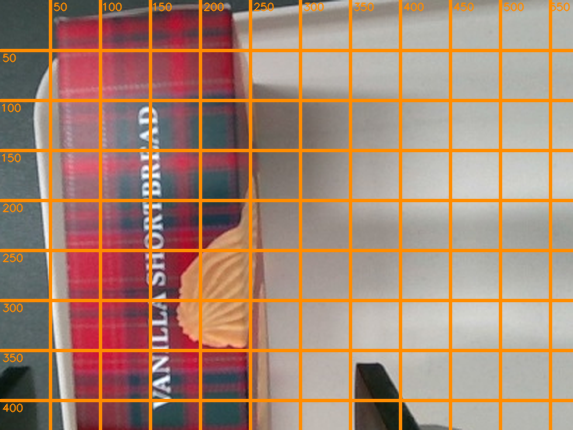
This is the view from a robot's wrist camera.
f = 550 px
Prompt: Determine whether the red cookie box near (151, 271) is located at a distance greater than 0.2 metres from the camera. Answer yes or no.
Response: no

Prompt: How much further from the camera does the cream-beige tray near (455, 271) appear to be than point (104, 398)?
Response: 0.100 metres

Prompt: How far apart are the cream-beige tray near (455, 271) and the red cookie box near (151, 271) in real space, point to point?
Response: 0.139 metres

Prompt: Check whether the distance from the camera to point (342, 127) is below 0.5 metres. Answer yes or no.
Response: yes

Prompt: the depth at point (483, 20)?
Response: 0.218 metres

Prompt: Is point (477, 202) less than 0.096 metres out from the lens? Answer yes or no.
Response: no

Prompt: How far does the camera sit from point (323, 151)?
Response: 0.219 metres

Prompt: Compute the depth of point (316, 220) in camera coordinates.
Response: 0.220 metres

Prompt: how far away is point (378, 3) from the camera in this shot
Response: 0.213 metres

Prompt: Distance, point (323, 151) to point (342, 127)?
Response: 0.012 metres

